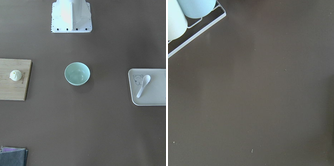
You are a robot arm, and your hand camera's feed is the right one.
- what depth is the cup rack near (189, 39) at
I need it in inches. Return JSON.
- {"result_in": 16.1}
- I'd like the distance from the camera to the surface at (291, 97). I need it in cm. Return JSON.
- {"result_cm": 39.6}
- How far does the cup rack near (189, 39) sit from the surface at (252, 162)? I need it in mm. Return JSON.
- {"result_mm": 331}
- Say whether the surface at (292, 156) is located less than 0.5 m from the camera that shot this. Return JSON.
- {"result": true}
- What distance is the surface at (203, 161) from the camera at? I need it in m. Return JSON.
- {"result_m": 0.380}
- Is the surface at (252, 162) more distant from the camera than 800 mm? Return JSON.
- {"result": false}
